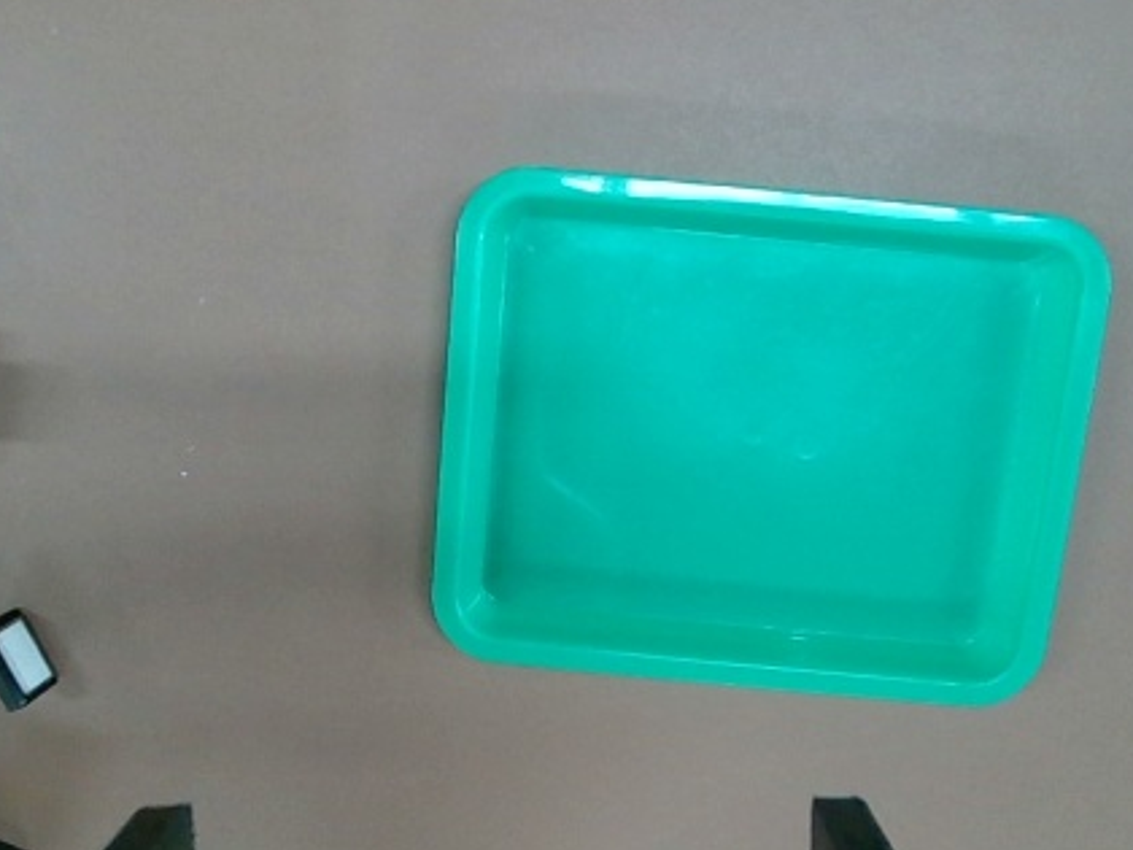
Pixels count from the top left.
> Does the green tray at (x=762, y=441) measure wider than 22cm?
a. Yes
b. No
a
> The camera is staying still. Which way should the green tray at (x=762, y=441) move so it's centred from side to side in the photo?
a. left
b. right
a
